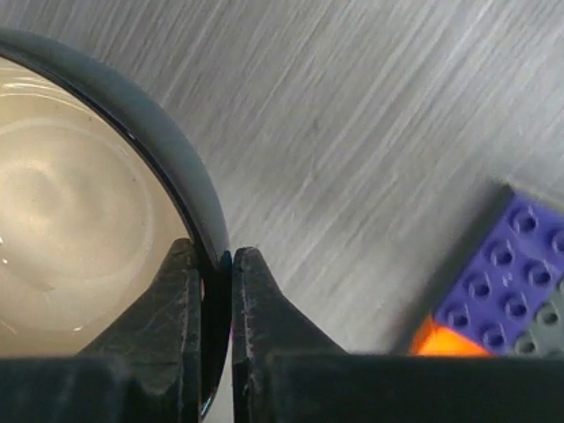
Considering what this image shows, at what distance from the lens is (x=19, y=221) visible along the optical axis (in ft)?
0.574

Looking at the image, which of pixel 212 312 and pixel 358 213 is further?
pixel 358 213

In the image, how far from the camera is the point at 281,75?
0.244 meters

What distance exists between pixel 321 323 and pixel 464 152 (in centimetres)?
10.1

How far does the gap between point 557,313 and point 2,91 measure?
8.78 inches

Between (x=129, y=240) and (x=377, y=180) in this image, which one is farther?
(x=377, y=180)

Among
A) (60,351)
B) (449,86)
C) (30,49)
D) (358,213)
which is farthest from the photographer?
(358,213)

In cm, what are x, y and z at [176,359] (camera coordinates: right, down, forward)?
(-1.4, 2.0, 7.7)

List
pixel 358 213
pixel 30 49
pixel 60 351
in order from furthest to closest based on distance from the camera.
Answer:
1. pixel 358 213
2. pixel 60 351
3. pixel 30 49

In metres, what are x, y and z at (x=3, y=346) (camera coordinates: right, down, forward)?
(-0.084, 0.041, 0.172)

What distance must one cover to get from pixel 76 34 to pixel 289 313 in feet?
0.638

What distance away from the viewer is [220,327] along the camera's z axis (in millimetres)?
99

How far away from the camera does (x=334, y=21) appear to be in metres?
0.236

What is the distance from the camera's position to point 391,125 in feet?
0.816

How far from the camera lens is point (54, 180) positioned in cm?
17.2

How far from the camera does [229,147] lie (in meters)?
0.256

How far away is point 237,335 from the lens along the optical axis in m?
0.092

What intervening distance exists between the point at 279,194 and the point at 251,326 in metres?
0.173

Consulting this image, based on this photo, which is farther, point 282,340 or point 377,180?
point 377,180

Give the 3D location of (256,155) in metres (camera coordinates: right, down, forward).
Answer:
(-0.011, -0.025, 0.257)

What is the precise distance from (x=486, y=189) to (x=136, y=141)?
0.183m

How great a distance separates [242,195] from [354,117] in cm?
6.0

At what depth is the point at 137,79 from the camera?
248 mm
